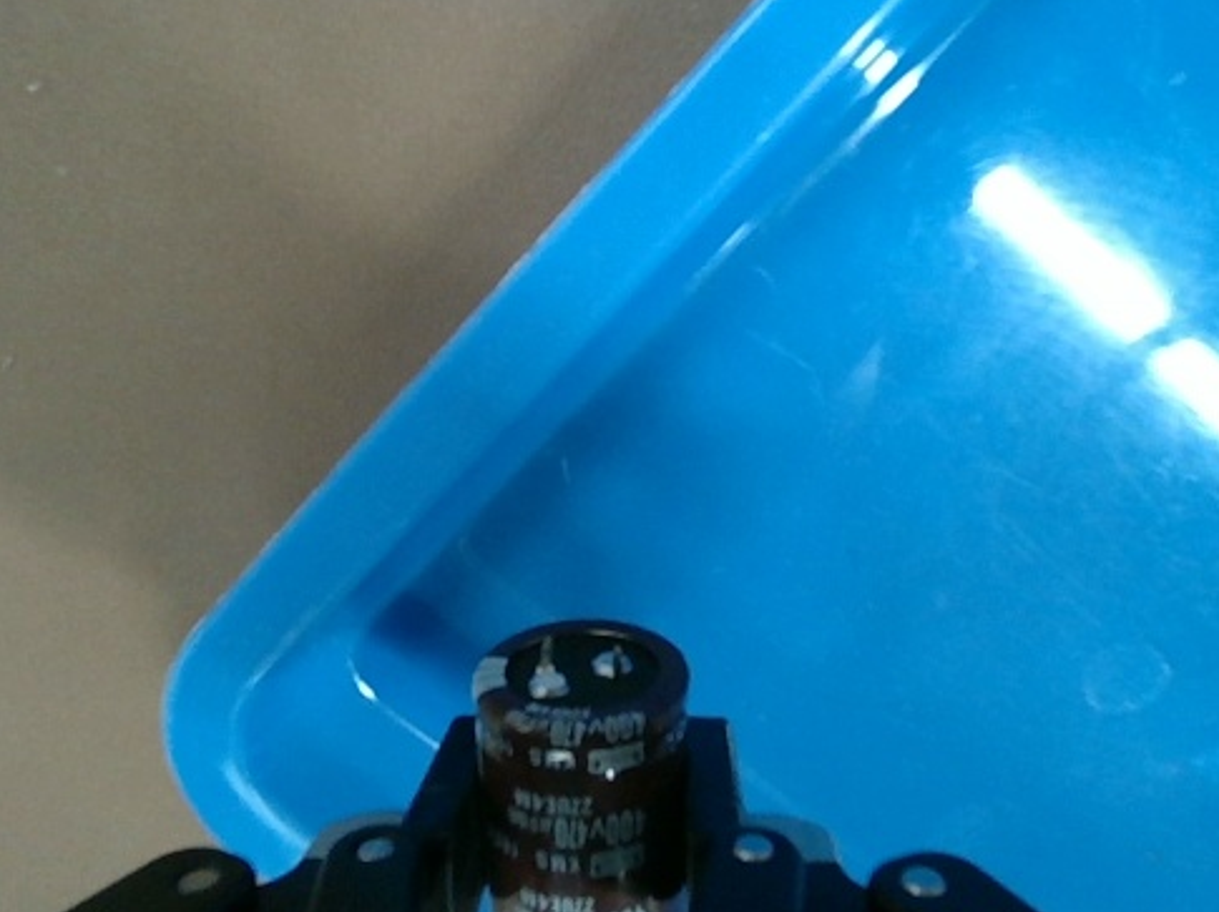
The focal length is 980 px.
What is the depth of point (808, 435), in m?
0.166
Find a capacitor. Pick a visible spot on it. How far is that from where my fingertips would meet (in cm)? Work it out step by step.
Where the fingertips would meet: at (587, 808), depth ~ 16.4 cm
Capacitor: at (581, 699), depth ~ 13.1 cm
Ahead = object depth - fingertip depth = 13.1 - 16.4 = -3.3 cm
Right of the fingertips ~ 0.1 cm
Down from the fingertips ~ -2.7 cm
Straight-line distance = sqrt(ahead**2 + right**2 + down**2) = sqrt((-3.3)**2 + 0.1**2 + (-2.7)**2) = 4.3 cm
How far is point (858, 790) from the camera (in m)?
0.194
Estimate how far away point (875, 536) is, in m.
0.173
